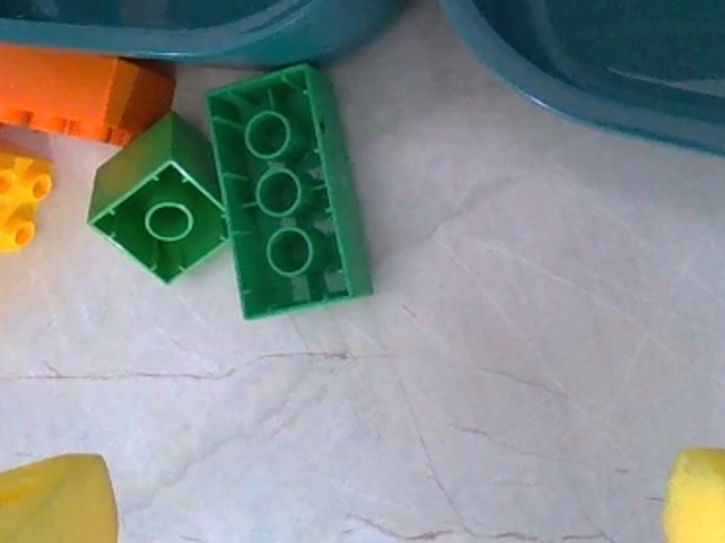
Is point x=257, y=530 set back farther from the camera than point x=690, y=234? -> Yep.
In this picture, how far from the camera is point x=224, y=12 in centimetres? -> 22.8
Which would the camera see as farther away: point x=504, y=308 or point x=694, y=542? -> point x=504, y=308
Estimate the distance between the camera and point x=347, y=116. In centimetres, please. -> 22.0
I want to know how far point x=296, y=77 is from the camera. In centimetres, please. -> 20.4
